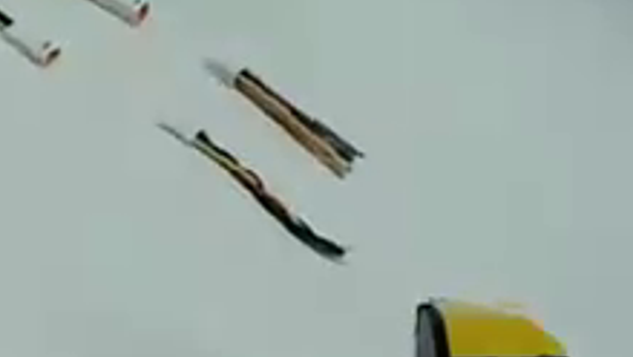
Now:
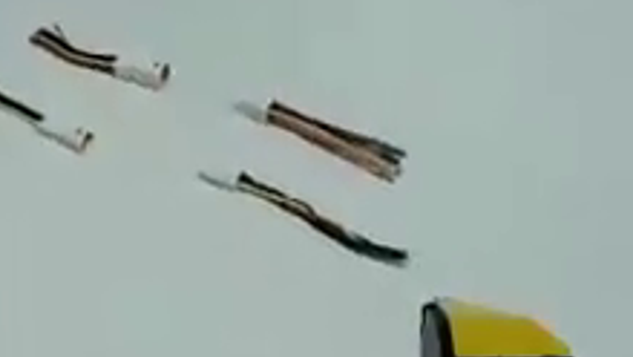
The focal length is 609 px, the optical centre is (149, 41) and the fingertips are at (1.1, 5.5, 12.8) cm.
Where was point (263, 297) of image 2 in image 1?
[202, 261]
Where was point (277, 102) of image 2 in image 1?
[248, 70]
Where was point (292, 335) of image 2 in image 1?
[224, 306]
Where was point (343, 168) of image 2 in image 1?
[298, 152]
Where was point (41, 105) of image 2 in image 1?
[11, 10]
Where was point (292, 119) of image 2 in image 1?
[258, 90]
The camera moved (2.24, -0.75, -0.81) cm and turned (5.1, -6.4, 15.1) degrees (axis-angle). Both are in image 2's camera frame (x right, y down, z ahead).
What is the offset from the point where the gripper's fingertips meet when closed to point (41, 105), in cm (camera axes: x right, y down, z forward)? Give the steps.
In image 1: (11, 10)
Lens distortion: small
Corrected for the turn = (11, 10) rotated by (-5.1, 6.4, -15.1) degrees = (84, 91)
Disparity in x = 84 − 41 = 43 px
Pixels from centre = 84 − 149 = -65 px
Depth = (focal length × move right − pixels from centre × move ahead) / disparity = (609 × 2.24 − (-65) × (-0.81)) / 43 = (1364.16 − 52.65) / 43 = 1311.51 / 43 = 30.5 cm
Right of the camera = (x − centre x) × depth / focal length = (41 − 149) × 30.5 / 609 = -5.4 cm
Down from the camera = (y − centre y) × depth / focal length = (105 − 41) × 30.5 / 609 = 3.2 cm
Offset = (right, down, depth) − fingertips = (-5.4, 3.2, 30.5) − (1.1, 5.5, 12.8) = (-6.5, -2.3, 17.7) cm
Would closing now pinch that exact spot? no
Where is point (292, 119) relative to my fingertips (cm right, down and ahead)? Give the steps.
In image 1: (258, 90)
Lens distortion: small
Corrected for the turn = (258, 90) rotated by (-5.1, 6.4, -15.1) degrees = (347, 106)
Disparity in x = 347 − 292 = 55 px
Pixels from centre = 347 − 149 = 198 px
Depth = (focal length × move right − pixels from centre × move ahead) / disparity = (609 × 2.24 − 198 × (-0.81)) / 55 = (1364.16 − (-160.38)) / 55 = 1524.54 / 55 = 27.7 cm
Right of the camera = (x − centre x) × depth / focal length = (292 − 149) × 27.7 / 609 = 6.5 cm
Down from the camera = (y − centre y) × depth / focal length = (119 − 41) × 27.7 / 609 = 3.5 cm
Offset = (right, down, depth) − fingertips = (6.5, 3.5, 27.7) − (1.1, 5.5, 12.8) = (5.4, -2.0, 14.9) cm
Would closing now pinch that exact spot? no
